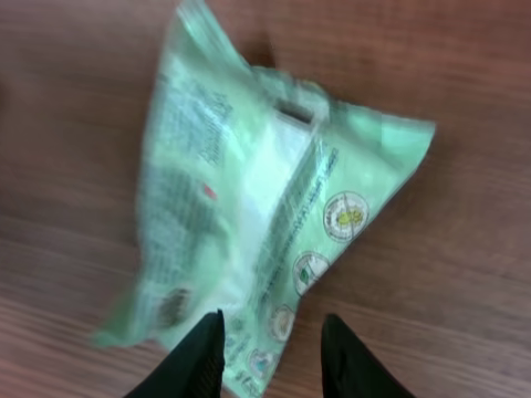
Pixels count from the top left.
Query: Give me the range from the camera to the bright green plastic snack bag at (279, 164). Measure in cm.
Result: 10.3 cm from the camera.
Query: What left-right and up-down translation of the end effector aligns it with the bright green plastic snack bag, leaving depth alone? Measure in cm.
Result: Jog 0.2 cm to the right and 3.7 cm up.
